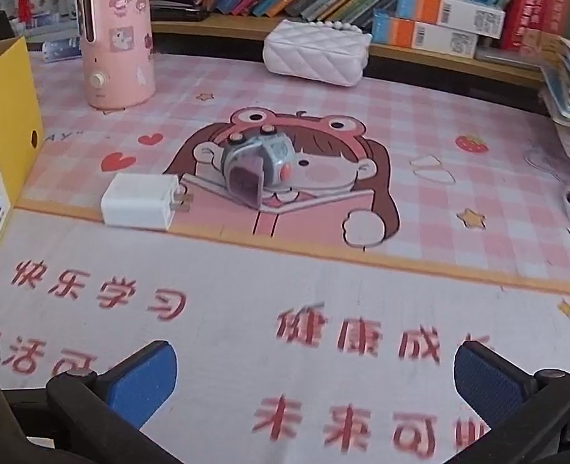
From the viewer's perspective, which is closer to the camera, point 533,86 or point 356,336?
point 356,336

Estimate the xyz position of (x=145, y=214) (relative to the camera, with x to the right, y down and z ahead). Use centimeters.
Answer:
(-10.1, -1.3, 33.0)

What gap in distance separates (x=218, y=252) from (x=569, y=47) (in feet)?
1.426

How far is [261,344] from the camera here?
0.877ft

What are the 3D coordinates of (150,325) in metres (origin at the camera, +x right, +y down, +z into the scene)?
(-0.083, 0.057, 0.274)

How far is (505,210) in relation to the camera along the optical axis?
14.88 inches

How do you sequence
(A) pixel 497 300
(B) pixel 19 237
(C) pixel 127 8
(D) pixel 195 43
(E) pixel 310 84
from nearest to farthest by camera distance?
1. (A) pixel 497 300
2. (B) pixel 19 237
3. (C) pixel 127 8
4. (E) pixel 310 84
5. (D) pixel 195 43

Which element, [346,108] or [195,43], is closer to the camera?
[346,108]

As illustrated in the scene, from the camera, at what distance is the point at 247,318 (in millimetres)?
282

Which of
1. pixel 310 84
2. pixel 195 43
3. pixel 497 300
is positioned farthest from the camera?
pixel 195 43

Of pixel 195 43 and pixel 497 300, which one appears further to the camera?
pixel 195 43

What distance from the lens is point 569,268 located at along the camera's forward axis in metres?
0.323

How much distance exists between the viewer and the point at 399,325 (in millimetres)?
280

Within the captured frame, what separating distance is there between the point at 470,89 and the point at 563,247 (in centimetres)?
31.8

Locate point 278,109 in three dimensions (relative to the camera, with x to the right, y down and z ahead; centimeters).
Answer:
(-0.8, -13.3, 49.8)

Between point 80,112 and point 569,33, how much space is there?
0.710 meters

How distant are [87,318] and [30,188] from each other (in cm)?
17.3

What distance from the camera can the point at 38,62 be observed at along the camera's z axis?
625 millimetres

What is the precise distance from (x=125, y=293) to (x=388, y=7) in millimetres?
528

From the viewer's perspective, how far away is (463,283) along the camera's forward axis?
0.310 m

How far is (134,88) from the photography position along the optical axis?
487 mm

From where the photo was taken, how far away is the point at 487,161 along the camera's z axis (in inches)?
17.35

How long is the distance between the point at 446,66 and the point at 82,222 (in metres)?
0.487
